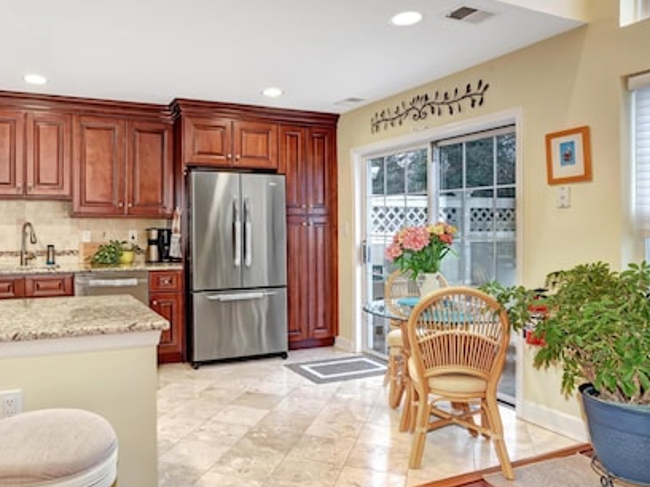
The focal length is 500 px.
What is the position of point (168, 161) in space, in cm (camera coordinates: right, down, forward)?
(-150, -78, 454)

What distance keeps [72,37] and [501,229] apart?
3084 mm

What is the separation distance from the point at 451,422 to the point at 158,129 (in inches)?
136

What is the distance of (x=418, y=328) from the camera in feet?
8.88

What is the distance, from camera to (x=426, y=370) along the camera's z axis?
2.69 meters

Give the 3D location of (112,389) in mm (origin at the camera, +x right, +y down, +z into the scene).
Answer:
(-784, 537, 1753)

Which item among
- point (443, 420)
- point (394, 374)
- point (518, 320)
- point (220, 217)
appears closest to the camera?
point (518, 320)

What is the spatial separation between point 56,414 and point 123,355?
14.0 inches

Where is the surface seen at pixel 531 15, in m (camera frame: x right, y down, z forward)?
(1.10, -1.25, 2.84)

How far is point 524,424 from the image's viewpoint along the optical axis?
11.1ft

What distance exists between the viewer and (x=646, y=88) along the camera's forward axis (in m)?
2.84

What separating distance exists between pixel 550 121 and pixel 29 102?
3.98 metres

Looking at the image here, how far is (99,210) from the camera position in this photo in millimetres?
4241

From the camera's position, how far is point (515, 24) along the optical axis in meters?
2.97

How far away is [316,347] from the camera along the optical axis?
16.9ft

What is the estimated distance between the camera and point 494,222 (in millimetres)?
3731

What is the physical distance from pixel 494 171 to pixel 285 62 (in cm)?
166

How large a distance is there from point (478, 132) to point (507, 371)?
5.95 ft

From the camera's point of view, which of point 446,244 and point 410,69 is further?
point 410,69

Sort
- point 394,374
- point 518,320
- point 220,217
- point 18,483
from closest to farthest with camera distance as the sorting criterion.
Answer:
point 18,483
point 518,320
point 394,374
point 220,217

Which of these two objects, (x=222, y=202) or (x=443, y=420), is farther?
(x=222, y=202)

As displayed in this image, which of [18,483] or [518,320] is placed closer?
[18,483]

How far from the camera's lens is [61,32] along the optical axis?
2654 millimetres
